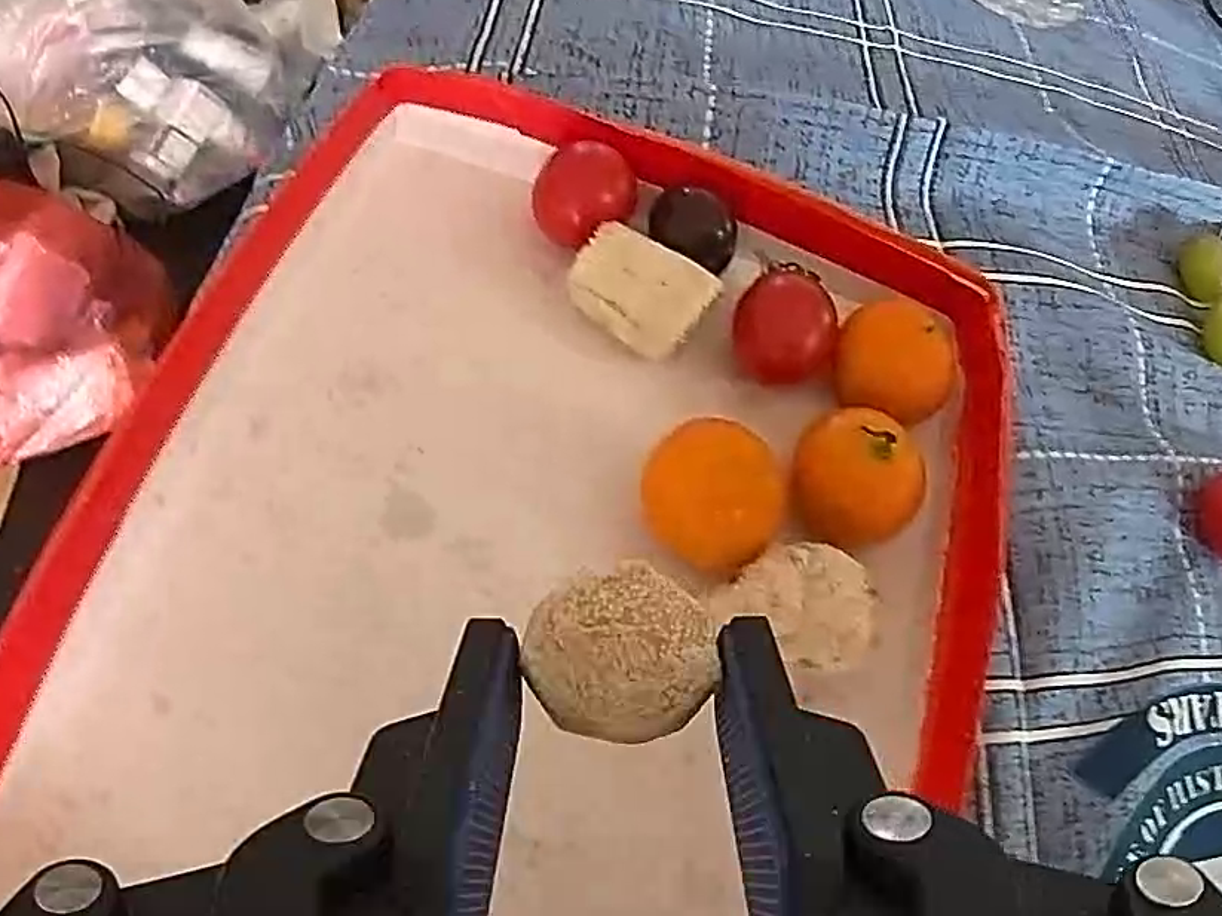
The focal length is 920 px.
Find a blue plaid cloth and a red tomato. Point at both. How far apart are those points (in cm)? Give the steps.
Blue plaid cloth: at (753, 6), depth ≈ 36.7 cm
Red tomato: at (588, 181), depth ≈ 25.0 cm
Gap across the image ≈ 13.0 cm
Depth gap = 36.7 - 25.0 = 11.7 cm
Distance = √(gap across the image² + depth gap²) = √(13.0² + 11.7²) = 17.5 cm
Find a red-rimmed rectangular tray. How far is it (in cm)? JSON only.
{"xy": [382, 435], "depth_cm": 22.9}
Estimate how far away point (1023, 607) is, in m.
0.234
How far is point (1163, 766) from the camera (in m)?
0.209
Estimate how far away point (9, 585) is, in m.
0.517
